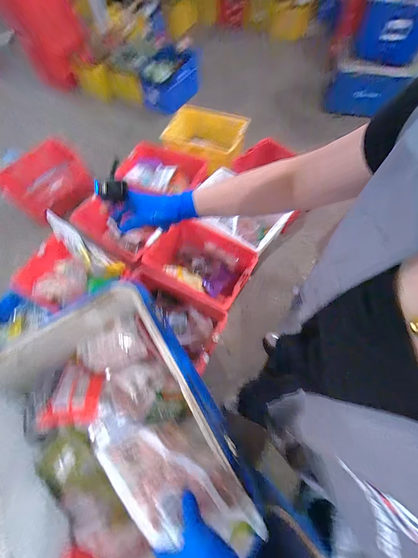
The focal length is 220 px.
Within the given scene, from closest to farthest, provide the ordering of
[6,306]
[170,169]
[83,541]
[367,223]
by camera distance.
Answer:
[367,223], [83,541], [6,306], [170,169]

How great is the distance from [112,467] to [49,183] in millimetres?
2006

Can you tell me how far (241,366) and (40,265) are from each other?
1.42 meters

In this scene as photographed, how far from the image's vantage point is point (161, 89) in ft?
7.34

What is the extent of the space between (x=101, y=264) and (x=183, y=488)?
22.50 inches

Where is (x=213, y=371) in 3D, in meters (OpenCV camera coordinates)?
(0.026, 0.523, 1.276)

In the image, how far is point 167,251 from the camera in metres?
1.50

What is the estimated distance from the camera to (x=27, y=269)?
1411mm

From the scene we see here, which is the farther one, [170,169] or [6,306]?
[170,169]

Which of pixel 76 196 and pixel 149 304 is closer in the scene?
pixel 149 304

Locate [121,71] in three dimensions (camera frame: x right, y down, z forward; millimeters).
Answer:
(-760, -1797, 1943)

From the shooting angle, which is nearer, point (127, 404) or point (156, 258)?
point (127, 404)

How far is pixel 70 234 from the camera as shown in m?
0.64

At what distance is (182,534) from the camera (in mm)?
312

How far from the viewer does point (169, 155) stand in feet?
5.66

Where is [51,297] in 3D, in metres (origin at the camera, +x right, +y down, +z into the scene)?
(-0.980, 0.118, 1.399)

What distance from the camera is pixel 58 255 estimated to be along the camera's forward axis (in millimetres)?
1482

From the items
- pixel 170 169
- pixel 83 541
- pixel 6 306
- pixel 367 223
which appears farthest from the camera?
pixel 170 169

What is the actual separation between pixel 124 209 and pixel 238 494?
563 mm

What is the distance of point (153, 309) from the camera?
59.7cm

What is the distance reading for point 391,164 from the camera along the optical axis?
207 millimetres

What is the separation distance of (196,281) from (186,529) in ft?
4.11

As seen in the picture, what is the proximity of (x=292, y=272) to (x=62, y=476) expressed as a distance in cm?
153.1
